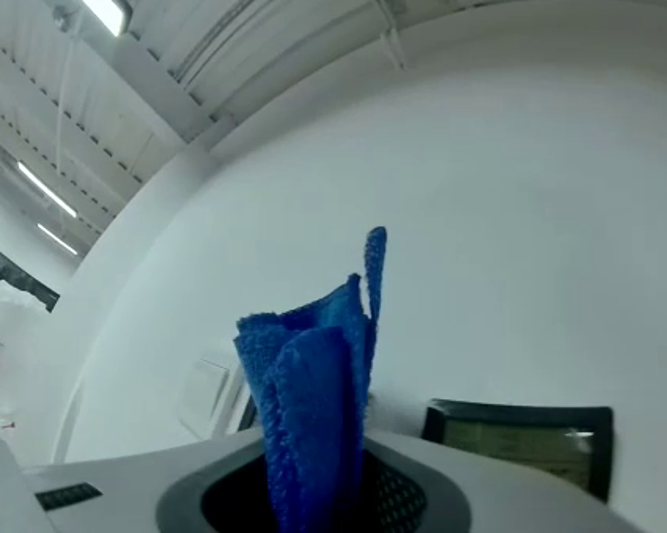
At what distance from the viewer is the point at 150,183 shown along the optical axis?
117.9 cm

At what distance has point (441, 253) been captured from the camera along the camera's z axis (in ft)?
0.51

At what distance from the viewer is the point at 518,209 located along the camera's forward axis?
143mm

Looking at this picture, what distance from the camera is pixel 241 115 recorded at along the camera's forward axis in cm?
164.3

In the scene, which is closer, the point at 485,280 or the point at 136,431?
the point at 485,280

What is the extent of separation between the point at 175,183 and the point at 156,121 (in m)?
0.60

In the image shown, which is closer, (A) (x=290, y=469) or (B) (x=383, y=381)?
(A) (x=290, y=469)

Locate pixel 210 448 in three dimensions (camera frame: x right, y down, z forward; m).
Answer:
(-0.043, 0.061, 0.061)

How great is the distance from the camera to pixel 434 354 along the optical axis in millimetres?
113

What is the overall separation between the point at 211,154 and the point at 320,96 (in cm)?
89.2

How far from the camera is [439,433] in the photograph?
0.08m

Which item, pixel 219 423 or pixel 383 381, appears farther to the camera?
pixel 219 423

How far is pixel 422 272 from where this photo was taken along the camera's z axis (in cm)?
15.3

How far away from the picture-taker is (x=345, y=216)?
25.5 cm

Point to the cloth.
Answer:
(309,447)

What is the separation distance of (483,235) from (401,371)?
10.5cm

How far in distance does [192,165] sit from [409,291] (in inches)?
67.65

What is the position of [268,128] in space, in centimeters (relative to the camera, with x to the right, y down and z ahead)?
(-34.2, -75.1, 120.2)
